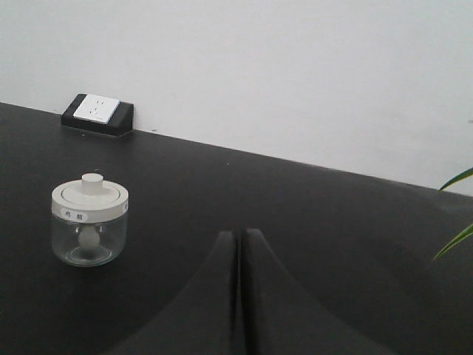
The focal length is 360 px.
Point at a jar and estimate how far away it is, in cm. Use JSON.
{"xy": [89, 206], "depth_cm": 39.4}
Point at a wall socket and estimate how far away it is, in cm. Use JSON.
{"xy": [97, 109], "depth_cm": 91.7}
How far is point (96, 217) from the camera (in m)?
0.393
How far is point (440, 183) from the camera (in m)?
0.912
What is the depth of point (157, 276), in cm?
42.4
